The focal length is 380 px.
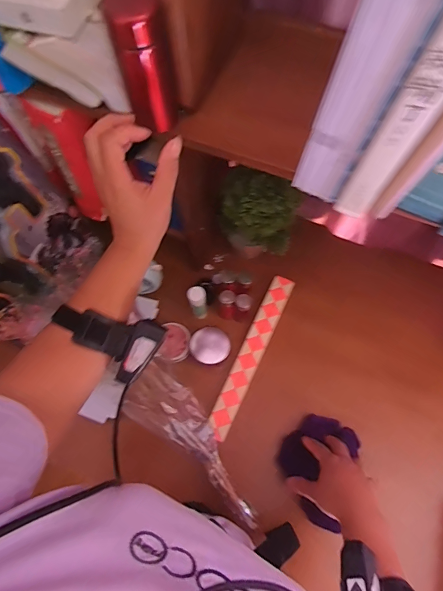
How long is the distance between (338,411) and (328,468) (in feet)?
0.709

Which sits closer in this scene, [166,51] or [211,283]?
[166,51]

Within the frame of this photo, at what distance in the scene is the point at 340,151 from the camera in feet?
1.046

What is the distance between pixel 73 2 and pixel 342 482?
59.4 centimetres

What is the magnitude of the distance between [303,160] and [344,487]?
381 mm

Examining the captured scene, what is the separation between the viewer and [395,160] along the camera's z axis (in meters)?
0.300

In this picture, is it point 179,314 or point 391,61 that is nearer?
point 391,61

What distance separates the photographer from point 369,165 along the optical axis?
12.21 inches

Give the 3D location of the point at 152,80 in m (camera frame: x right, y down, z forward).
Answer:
(-0.066, -0.205, 0.367)

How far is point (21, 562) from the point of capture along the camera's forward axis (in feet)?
0.700

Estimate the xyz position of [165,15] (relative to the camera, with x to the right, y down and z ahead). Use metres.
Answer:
(-0.046, -0.230, 0.317)

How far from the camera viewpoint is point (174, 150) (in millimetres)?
361

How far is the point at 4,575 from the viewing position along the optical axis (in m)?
0.203

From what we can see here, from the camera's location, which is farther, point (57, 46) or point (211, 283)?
point (211, 283)

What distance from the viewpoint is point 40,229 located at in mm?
583

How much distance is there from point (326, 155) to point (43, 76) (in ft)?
1.010

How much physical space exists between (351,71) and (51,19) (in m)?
0.301

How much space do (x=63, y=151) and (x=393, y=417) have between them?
0.683m

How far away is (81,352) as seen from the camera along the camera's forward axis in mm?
375

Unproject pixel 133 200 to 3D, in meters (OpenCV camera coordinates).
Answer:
(-0.083, -0.090, 0.366)

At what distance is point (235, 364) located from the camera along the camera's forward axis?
647 mm

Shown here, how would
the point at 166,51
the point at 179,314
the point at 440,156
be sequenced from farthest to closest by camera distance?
the point at 179,314 → the point at 166,51 → the point at 440,156

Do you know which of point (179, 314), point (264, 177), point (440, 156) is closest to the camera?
point (440, 156)
